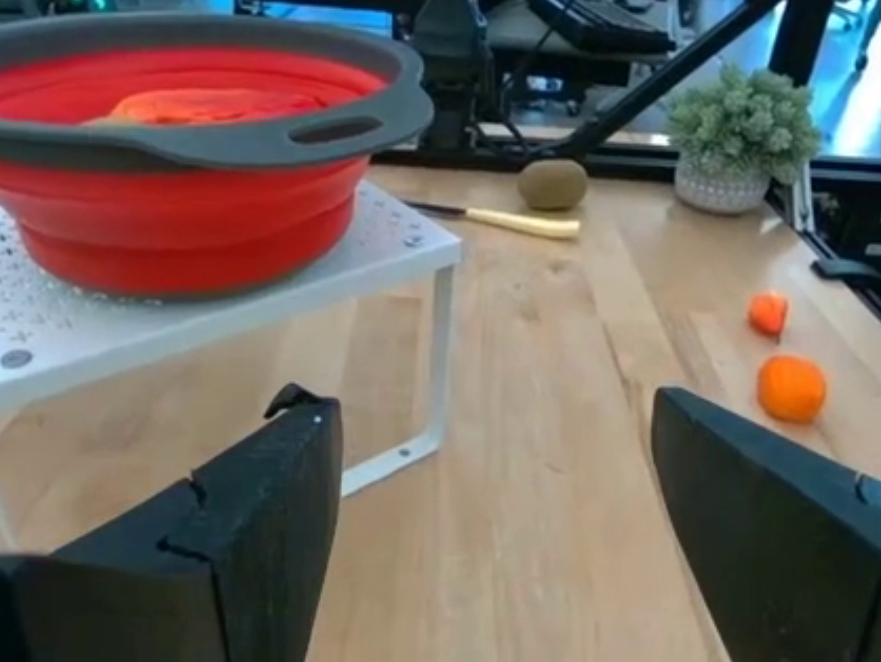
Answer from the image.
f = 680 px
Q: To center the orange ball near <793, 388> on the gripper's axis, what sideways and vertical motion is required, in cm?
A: right: 21.7 cm, then down: 14.7 cm
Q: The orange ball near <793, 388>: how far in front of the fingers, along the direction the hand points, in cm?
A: 28.6 cm
